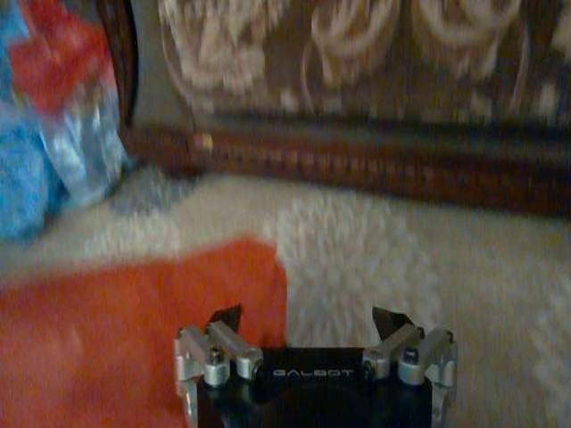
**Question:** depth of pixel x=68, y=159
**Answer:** Looks like 33.6 inches.

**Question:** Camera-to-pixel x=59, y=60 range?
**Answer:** Estimated at 31.3 inches.

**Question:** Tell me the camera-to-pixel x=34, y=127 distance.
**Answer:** It's 33.6 inches away.

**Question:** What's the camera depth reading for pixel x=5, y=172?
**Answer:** Around 33.7 inches.

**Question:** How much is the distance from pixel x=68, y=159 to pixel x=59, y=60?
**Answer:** 8.1 inches or so.

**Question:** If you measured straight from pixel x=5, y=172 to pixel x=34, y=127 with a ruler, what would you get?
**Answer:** Around 5.2 inches, point to point.

